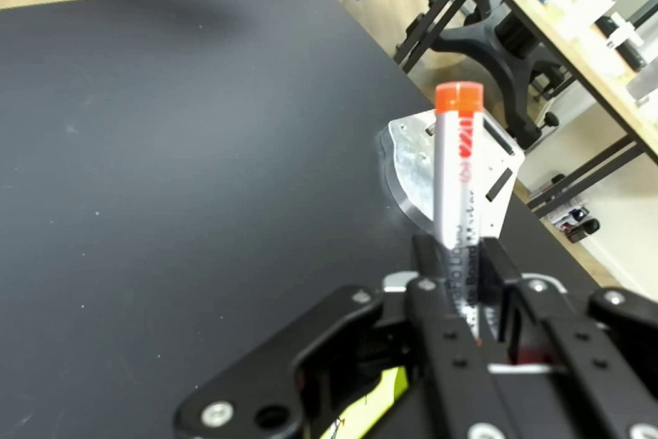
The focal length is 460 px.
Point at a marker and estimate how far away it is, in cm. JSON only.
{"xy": [458, 95], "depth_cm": 16.4}
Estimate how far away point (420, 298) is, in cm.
12.0
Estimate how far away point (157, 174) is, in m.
0.364
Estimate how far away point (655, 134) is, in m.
1.418
